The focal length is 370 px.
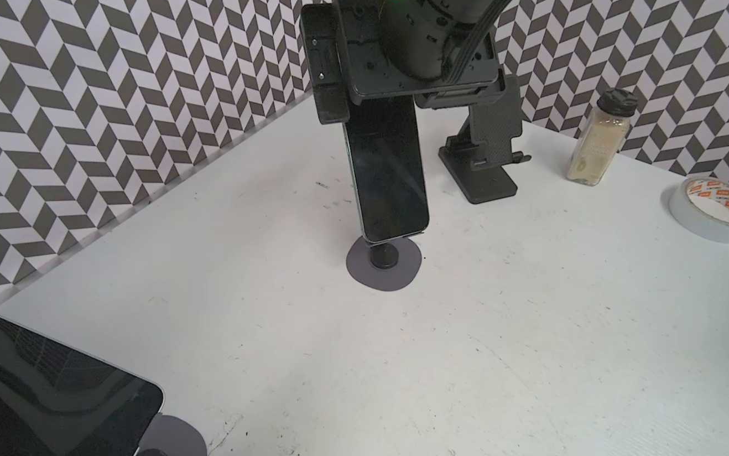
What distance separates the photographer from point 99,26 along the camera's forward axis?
0.42m

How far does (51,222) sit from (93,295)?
11.3cm

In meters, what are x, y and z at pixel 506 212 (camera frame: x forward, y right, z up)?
(0.475, 0.183, 0.016)

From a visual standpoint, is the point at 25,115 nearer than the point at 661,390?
No

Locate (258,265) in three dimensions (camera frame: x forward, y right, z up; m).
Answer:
(0.420, -0.118, -0.044)

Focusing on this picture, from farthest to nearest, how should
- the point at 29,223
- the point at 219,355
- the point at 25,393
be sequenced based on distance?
the point at 29,223 > the point at 219,355 > the point at 25,393

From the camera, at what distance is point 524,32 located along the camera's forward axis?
0.62m

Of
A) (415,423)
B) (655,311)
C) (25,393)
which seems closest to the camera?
(25,393)

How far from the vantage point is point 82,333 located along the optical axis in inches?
14.26

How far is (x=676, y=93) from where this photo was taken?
547mm

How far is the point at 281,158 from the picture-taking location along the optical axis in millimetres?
555

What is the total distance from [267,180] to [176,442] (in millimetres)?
323

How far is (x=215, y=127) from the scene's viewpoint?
584 mm

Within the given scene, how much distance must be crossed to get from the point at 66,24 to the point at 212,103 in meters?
0.18

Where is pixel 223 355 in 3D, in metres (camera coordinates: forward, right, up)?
(0.345, -0.133, -0.116)

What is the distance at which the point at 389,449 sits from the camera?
28.7 cm

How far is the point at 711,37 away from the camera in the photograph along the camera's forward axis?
0.50 m

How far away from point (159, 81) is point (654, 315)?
24.40 inches

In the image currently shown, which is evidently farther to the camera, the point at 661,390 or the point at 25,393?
the point at 661,390

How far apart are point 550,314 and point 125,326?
43.1 cm

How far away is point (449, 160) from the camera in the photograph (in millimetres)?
536

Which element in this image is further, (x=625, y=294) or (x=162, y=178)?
(x=162, y=178)

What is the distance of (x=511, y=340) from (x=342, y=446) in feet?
0.61
